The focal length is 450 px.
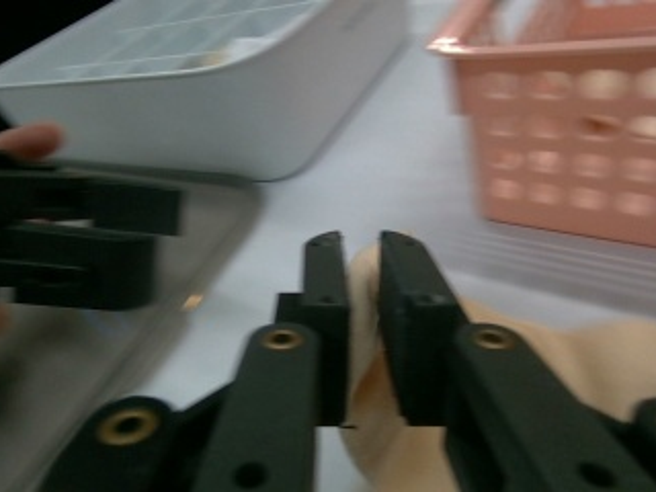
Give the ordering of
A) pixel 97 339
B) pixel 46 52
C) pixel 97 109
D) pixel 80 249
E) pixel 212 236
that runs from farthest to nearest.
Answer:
pixel 46 52
pixel 97 109
pixel 212 236
pixel 97 339
pixel 80 249

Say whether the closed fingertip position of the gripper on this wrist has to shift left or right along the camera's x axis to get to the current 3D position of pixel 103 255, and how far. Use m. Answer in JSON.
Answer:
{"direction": "left", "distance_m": 0.072}

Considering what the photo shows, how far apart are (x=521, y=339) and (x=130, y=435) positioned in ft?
0.19

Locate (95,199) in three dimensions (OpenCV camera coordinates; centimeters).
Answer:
(-9.8, -1.9, 18.7)

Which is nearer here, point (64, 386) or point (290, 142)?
point (64, 386)

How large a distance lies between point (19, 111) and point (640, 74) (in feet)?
1.33

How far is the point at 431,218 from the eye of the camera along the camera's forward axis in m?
0.21

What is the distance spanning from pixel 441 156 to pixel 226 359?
15.6 centimetres

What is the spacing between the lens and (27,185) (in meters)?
0.17

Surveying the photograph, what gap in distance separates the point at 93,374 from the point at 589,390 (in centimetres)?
19.3

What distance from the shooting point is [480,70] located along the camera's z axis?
0.15 meters

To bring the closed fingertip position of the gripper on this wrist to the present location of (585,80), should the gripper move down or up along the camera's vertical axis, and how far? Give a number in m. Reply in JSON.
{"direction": "up", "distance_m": 0.056}

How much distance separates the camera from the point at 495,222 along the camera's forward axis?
201 millimetres

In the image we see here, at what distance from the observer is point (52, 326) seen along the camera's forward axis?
23.0 cm

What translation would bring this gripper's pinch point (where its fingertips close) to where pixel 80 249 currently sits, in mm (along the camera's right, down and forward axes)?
(-76, -6, 10)

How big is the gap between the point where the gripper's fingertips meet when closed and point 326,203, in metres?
0.14

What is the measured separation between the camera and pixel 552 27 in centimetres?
25.7

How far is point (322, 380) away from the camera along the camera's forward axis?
0.251 ft

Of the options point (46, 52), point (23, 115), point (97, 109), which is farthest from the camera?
point (46, 52)

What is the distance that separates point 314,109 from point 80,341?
17.7cm

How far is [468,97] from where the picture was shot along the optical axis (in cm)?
15.9

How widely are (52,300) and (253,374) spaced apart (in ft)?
0.30

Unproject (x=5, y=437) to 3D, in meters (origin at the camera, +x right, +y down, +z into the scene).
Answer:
(-0.136, 0.081, 0.186)

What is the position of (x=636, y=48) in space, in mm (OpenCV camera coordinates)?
(84, -54, 121)

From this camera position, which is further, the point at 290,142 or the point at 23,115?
the point at 23,115

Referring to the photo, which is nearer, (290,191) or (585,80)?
(585,80)

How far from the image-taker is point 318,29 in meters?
0.25
